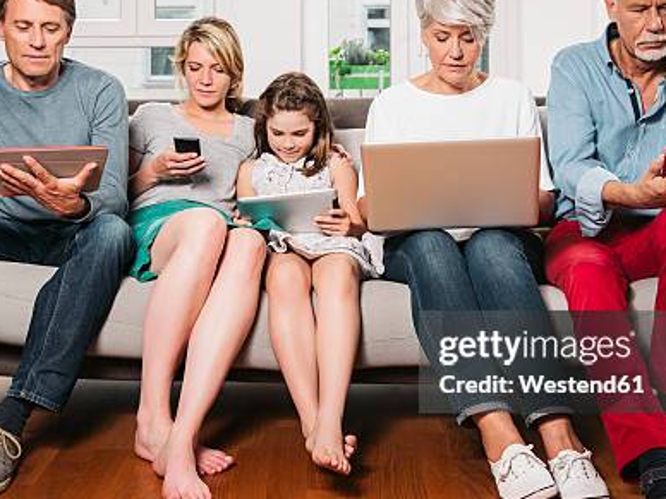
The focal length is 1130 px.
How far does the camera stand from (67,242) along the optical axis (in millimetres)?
2589

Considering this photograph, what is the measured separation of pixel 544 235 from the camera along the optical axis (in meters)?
2.80

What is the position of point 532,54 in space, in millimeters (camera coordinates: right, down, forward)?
(976, -955, 5524)

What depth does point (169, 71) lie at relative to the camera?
18.9 feet

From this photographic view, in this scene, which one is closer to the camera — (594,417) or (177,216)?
(177,216)

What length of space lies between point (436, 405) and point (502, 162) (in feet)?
2.00

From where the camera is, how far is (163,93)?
5.83 metres

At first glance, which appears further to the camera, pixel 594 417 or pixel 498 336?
pixel 594 417

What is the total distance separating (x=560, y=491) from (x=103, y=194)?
3.86ft

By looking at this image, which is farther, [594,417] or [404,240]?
[594,417]

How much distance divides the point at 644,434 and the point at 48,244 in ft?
4.60

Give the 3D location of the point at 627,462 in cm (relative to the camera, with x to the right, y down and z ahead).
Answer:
(53, 38, 203)

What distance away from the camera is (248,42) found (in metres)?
5.58

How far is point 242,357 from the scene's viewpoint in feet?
8.12

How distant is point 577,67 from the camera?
254cm

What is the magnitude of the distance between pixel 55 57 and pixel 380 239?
0.87m

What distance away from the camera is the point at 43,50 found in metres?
2.61

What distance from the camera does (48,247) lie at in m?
2.63

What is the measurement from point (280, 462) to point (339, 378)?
0.29 metres

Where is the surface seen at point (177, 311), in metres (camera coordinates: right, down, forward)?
(-0.32, 0.13, 2.33)

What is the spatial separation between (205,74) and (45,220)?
53 centimetres
